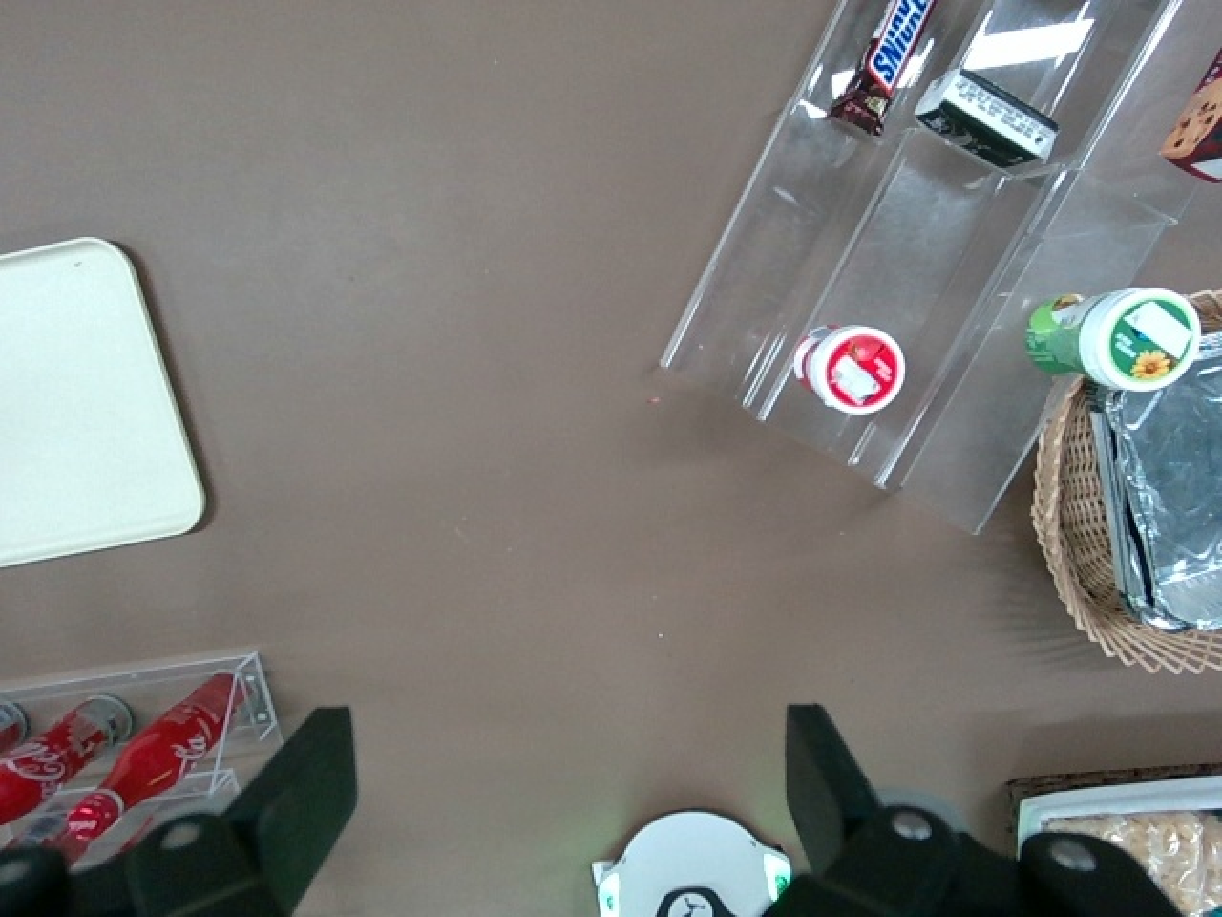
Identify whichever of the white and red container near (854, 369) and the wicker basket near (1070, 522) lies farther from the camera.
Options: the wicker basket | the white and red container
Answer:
the wicker basket
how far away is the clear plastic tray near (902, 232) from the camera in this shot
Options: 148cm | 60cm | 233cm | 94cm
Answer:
60cm
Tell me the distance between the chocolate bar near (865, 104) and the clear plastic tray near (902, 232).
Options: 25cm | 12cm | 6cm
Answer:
12cm
